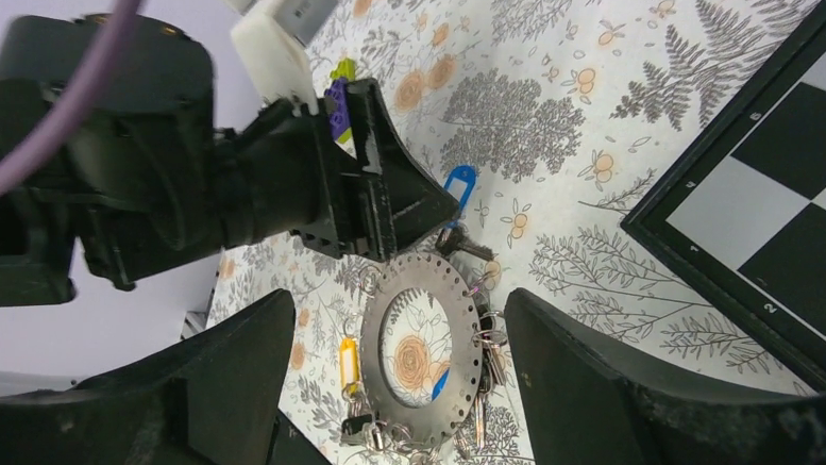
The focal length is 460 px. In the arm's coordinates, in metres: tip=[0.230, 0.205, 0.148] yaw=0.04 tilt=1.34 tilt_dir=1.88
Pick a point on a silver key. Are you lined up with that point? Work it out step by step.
Silver key: pixel (421, 461)
Where the gripper would land if lowered vertically: (613, 336)
Gap right in the image ≈ -0.145 m
Gap up in the image ≈ -0.069 m
Image right, in the arm's axes = (cos(yaw), sin(yaw)) = (cos(0.04), sin(0.04)) = (0.999, 0.040)
Image up, in the arm's axes = (-sin(yaw), cos(yaw)) = (-0.040, 0.999)
Move = gap right × image right + gap up × image up = -0.145 × (0.999, 0.040) + (-0.069) × (-0.040, 0.999) = (-0.142, -0.075) m
Target = tip + move = (0.230, 0.205) + (-0.142, -0.075) = (0.088, 0.130) m
Length of the move = √((-0.142)² + (-0.075)²) = 0.161 m
Lined up (within 0.02 m)? 0.161 ≥ 0.02, so no
